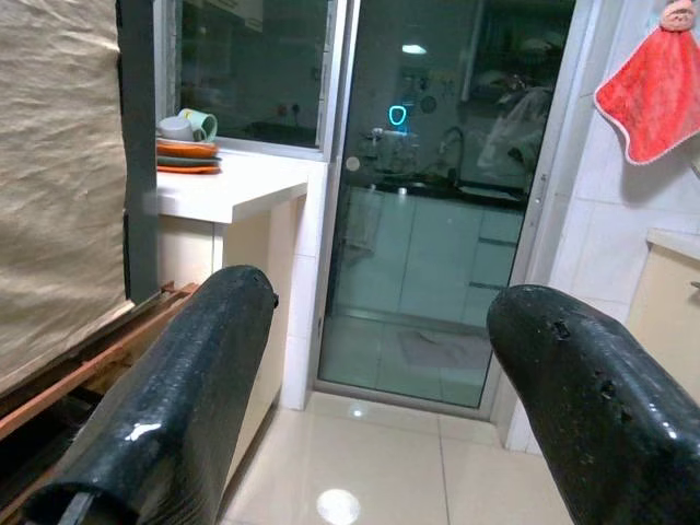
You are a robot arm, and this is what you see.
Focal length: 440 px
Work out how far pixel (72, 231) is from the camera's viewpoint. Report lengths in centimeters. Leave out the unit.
49
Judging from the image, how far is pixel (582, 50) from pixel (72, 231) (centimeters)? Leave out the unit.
116
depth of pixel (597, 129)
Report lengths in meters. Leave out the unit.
1.05
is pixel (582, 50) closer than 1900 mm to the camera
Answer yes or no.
yes
